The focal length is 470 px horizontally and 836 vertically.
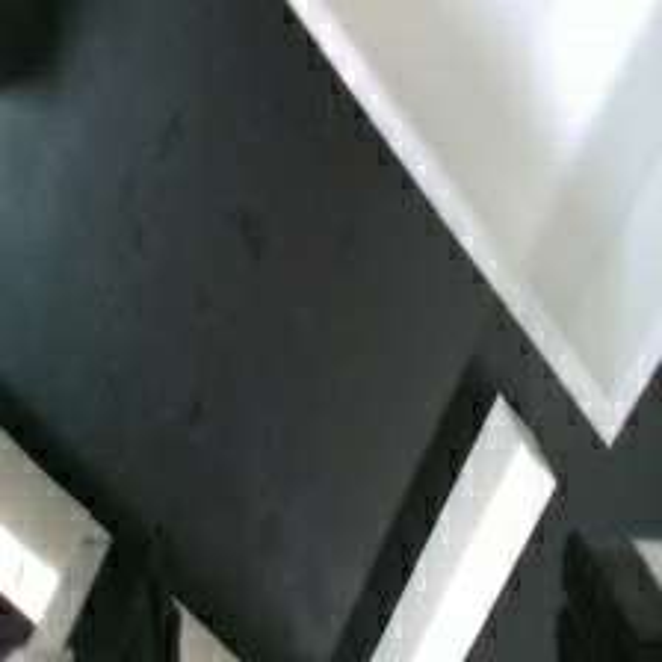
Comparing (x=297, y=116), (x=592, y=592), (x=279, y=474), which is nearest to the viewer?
(x=592, y=592)

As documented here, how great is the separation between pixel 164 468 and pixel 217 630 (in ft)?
0.199

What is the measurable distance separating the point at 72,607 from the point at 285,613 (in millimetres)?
196

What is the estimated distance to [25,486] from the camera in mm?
230

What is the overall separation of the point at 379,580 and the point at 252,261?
0.118 meters

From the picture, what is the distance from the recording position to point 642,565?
7.8cm

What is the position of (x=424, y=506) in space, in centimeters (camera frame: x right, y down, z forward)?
(4.6, 5.3, 24.4)

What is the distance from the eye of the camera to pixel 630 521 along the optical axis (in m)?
0.244

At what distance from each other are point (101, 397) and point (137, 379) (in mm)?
19

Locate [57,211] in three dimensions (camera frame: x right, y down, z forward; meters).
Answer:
(-0.129, -0.030, 0.218)

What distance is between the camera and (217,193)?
0.215 metres

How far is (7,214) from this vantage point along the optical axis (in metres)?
0.218

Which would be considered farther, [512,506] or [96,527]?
[96,527]

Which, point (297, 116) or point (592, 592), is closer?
point (592, 592)

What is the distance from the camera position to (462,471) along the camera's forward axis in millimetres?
239

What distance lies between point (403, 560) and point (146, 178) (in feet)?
0.550

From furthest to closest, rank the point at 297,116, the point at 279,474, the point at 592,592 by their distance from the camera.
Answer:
the point at 279,474
the point at 297,116
the point at 592,592

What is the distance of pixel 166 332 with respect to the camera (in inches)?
8.97

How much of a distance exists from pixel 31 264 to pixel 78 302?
0.023 m

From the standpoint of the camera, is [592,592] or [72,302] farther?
[72,302]

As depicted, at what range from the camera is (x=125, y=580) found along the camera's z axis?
75 mm

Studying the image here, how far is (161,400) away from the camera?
234 millimetres

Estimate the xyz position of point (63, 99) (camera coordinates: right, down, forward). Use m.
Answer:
(-0.121, -0.057, 0.209)
